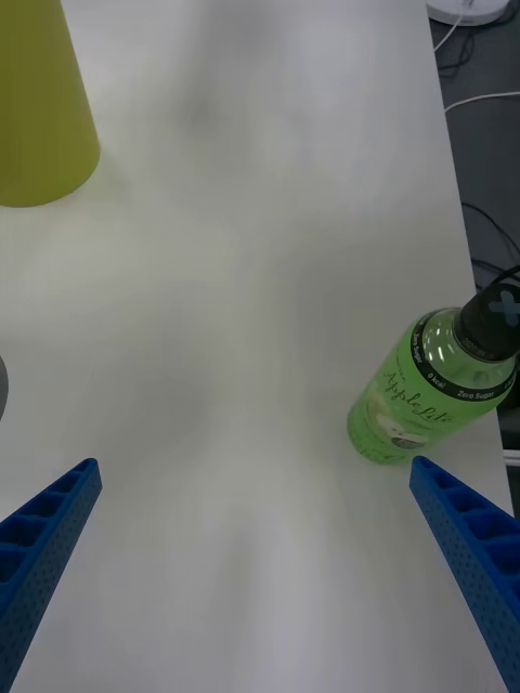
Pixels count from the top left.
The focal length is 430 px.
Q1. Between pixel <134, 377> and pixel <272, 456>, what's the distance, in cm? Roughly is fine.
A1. ~15 centimetres

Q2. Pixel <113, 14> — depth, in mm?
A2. ~654 millimetres

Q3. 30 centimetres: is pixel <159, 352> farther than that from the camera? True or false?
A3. true

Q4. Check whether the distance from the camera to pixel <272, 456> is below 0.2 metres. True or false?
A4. false

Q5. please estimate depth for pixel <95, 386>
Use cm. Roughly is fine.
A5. ~39 centimetres

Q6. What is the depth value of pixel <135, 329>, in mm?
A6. ~416 millimetres

